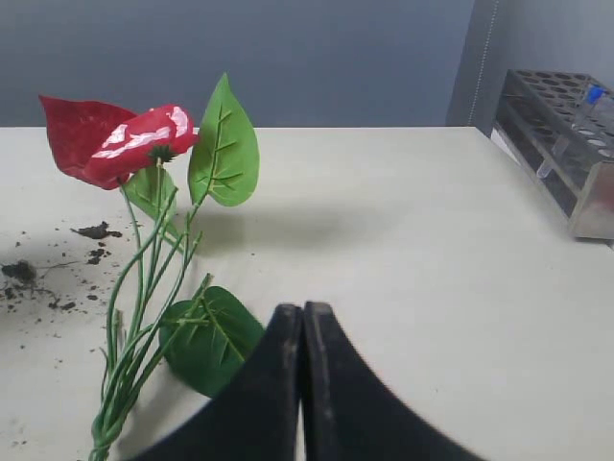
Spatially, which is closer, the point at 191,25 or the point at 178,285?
the point at 178,285

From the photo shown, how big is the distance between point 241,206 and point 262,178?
6.9cm

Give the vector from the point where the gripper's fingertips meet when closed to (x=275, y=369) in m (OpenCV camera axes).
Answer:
(-0.005, -0.004, -0.036)

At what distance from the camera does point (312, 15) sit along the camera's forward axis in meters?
0.912

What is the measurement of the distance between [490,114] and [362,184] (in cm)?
64.7

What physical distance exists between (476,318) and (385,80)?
72.0 cm

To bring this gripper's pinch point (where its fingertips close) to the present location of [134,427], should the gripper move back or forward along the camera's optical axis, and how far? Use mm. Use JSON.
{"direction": "forward", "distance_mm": 182}

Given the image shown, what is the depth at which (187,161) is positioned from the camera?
608 mm

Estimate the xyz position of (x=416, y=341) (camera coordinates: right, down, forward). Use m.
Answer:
(0.087, 0.102, 0.373)

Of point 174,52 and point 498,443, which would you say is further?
point 174,52

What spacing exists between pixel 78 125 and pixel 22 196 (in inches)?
5.80

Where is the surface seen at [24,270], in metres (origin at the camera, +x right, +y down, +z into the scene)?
(-0.249, 0.053, 0.422)

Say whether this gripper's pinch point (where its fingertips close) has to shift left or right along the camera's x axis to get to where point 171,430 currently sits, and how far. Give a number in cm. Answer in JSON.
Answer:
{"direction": "left", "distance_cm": 8.4}

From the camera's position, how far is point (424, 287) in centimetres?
42.6

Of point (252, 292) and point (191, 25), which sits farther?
point (191, 25)

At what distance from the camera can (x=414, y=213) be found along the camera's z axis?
530 millimetres

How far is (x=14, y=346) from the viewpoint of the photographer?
1.154ft

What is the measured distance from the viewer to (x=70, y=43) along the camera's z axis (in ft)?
2.840

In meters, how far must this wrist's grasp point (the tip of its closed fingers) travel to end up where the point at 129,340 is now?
0.248

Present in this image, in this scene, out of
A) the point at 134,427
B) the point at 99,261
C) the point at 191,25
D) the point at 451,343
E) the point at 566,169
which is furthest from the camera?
the point at 191,25

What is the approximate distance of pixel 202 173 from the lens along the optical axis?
1.383 ft

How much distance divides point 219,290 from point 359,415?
33.0 cm

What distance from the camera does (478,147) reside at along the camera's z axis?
686mm

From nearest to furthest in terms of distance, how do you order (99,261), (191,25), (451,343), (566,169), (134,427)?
(134,427) < (451,343) < (99,261) < (566,169) < (191,25)

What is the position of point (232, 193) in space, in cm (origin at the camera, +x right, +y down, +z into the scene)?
(-6.5, -1.5, 41.8)

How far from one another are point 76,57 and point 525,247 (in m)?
0.821

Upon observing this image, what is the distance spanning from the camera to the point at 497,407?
32.6 centimetres
